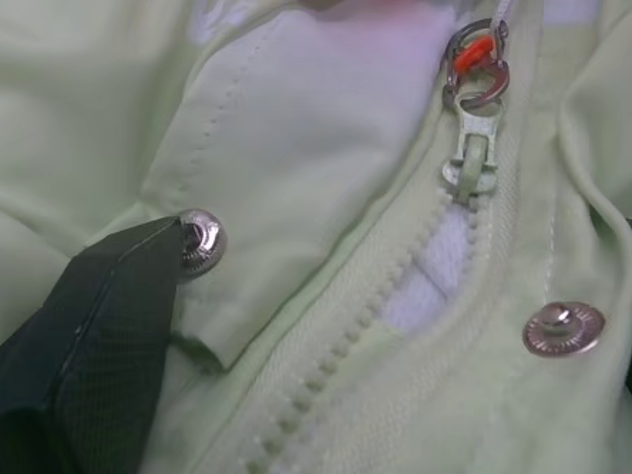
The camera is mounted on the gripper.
A gripper closing on the metal snap @ (561,329) needs an opening of about 1.1 cm.
